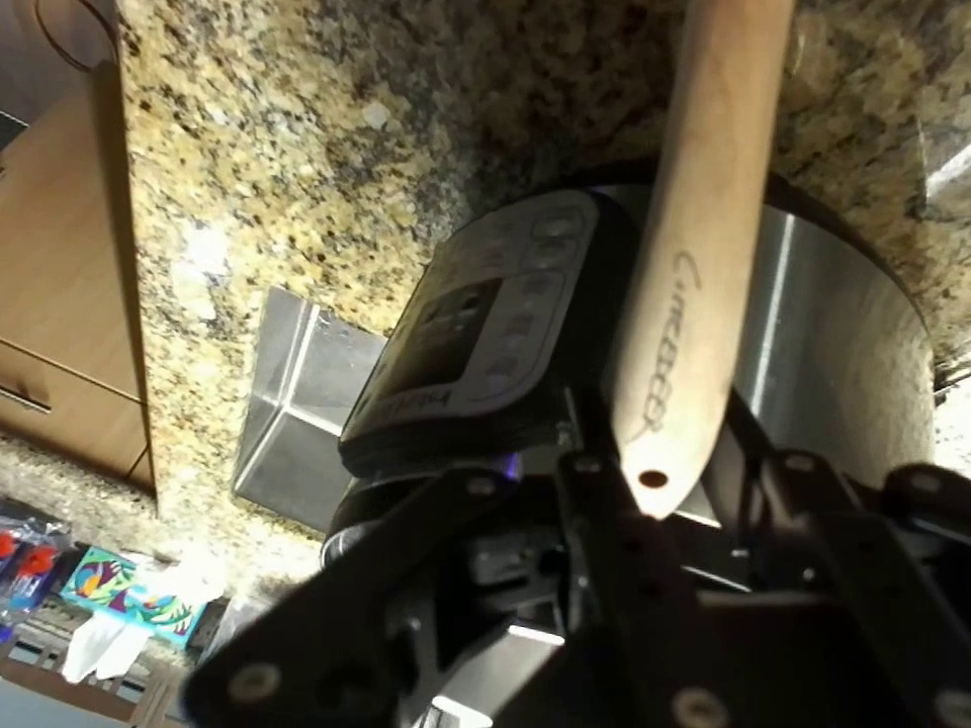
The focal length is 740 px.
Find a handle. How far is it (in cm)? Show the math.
Position in the image: (711, 222)
Edge pixels: (643, 242), (753, 265)
Size in pixels = √((753 − 643)² + (265 − 242)²) = 112 px
Physical size ≈ 2.2 cm
Distance = focal length × physical size / size in pixels = 740 × 2.2 / 112 = 14.5 cm
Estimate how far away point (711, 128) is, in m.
0.145
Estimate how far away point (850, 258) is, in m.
0.281
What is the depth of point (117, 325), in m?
1.199
